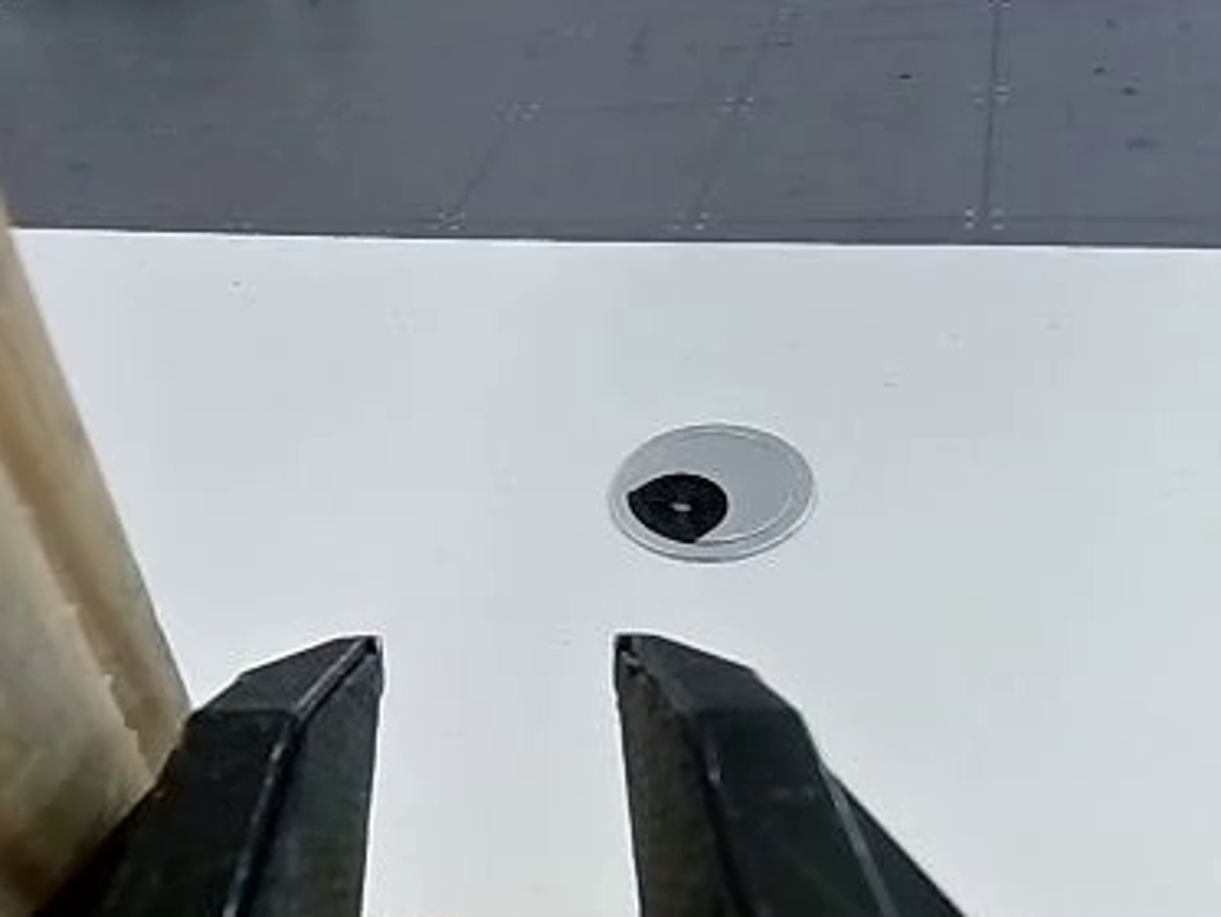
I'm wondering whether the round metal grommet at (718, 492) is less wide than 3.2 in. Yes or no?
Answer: yes
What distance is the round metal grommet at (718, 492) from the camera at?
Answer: 292 mm
